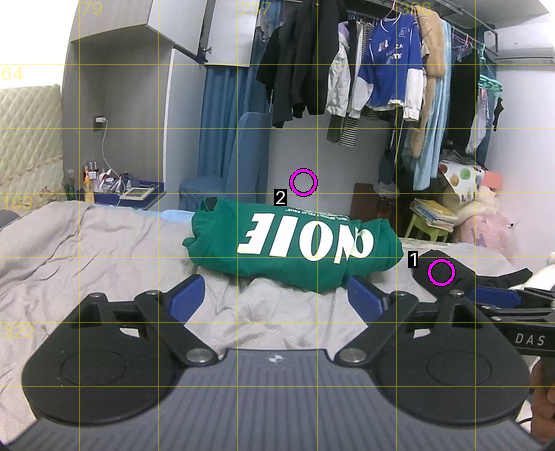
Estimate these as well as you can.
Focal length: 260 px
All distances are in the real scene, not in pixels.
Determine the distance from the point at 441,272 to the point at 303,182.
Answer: approx. 1.99 meters
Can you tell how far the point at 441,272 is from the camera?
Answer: approx. 0.56 meters
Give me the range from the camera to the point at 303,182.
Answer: approx. 2.49 meters
